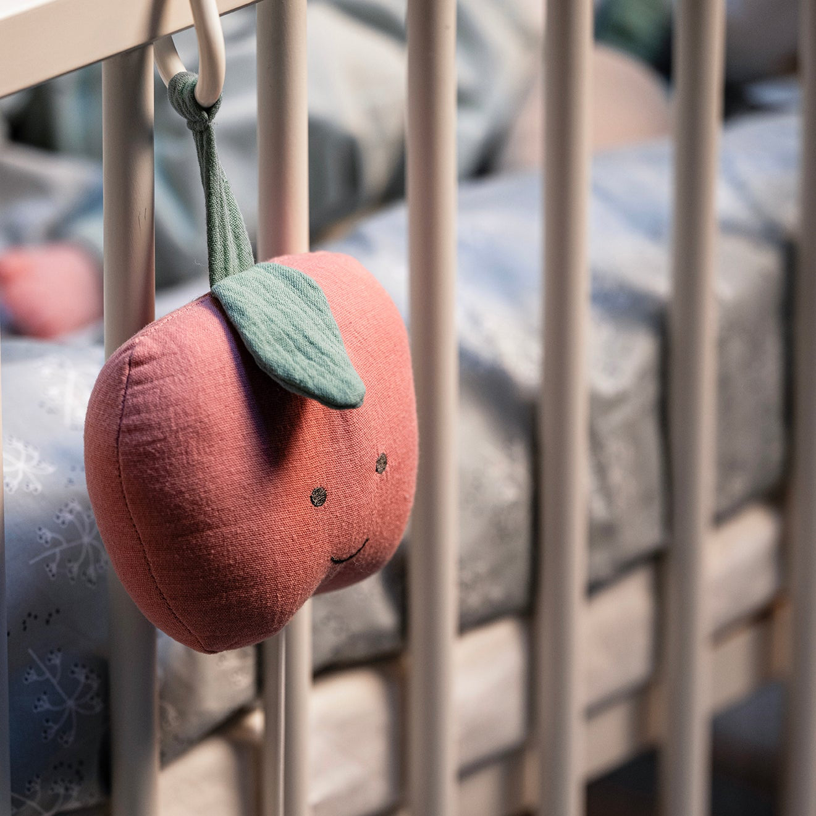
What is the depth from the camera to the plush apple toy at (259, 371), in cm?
109.1
